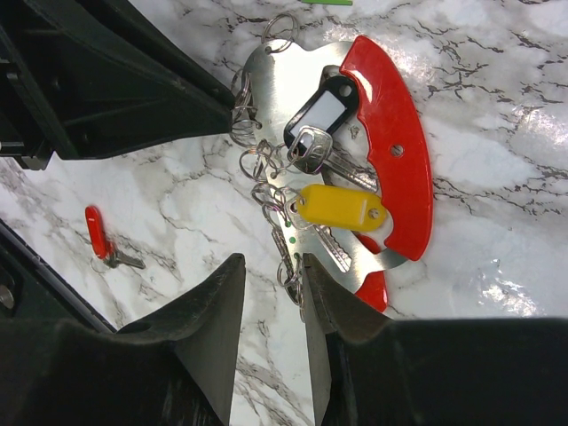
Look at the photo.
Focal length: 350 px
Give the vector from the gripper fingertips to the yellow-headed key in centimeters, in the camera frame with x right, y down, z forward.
(3.0, -2.4, 4.4)
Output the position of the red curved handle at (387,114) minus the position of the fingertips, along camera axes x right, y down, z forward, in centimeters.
(5.7, -7.0, 2.5)
